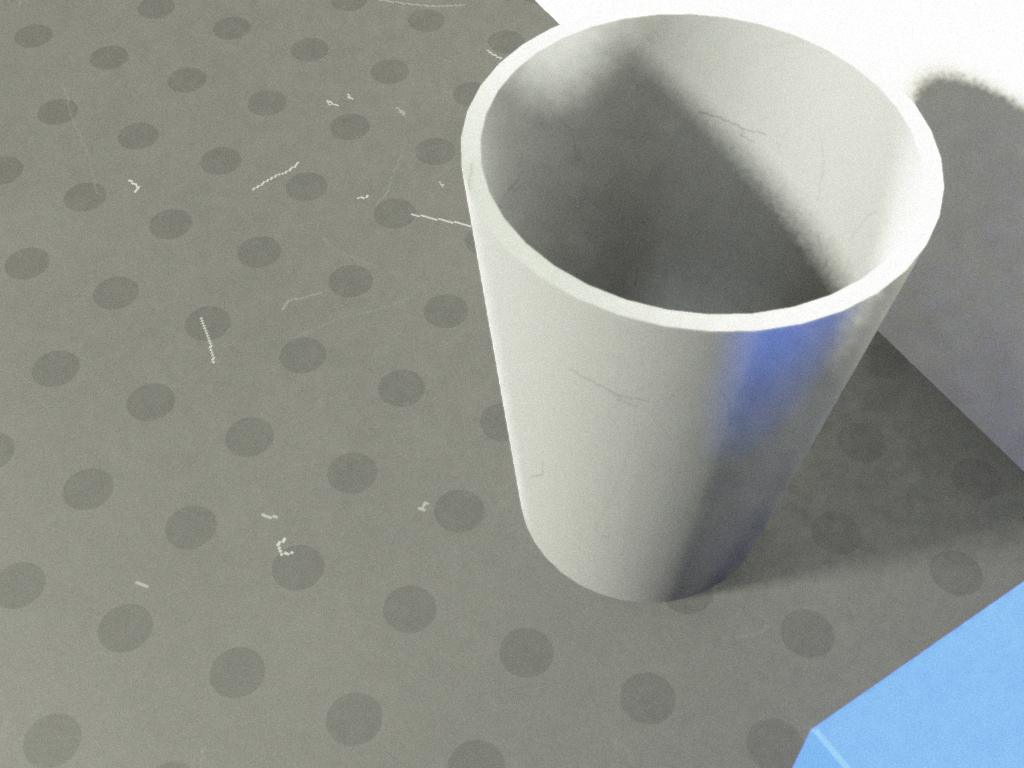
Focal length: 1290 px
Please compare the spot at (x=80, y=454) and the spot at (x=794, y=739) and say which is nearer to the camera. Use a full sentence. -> Of the spot at (x=80, y=454) and the spot at (x=794, y=739), the one in front from the camera's view is the spot at (x=794, y=739).
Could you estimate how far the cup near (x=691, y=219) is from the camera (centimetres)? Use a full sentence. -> From the lens, the cup near (x=691, y=219) is about 25.2 cm away.
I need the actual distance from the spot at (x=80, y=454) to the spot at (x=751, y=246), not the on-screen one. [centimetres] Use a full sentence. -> The spot at (x=80, y=454) and the spot at (x=751, y=246) sit about 15.0 cm from each other.
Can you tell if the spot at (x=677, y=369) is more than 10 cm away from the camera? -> Yes
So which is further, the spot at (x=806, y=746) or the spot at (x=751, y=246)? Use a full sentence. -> In terms of distance to the camera, between the spot at (x=806, y=746) and the spot at (x=751, y=246) the larger belongs to the spot at (x=751, y=246).
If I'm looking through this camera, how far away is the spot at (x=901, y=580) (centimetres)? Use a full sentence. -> Looking through the camera, the spot at (x=901, y=580) is about 26.5 cm away.
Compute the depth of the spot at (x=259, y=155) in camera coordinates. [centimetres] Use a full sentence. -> The camera is separated from the spot at (x=259, y=155) by 34.1 cm.
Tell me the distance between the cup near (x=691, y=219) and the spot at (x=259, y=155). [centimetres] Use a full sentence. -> As the crow flies, the cup near (x=691, y=219) to the spot at (x=259, y=155) is 13.8 cm.
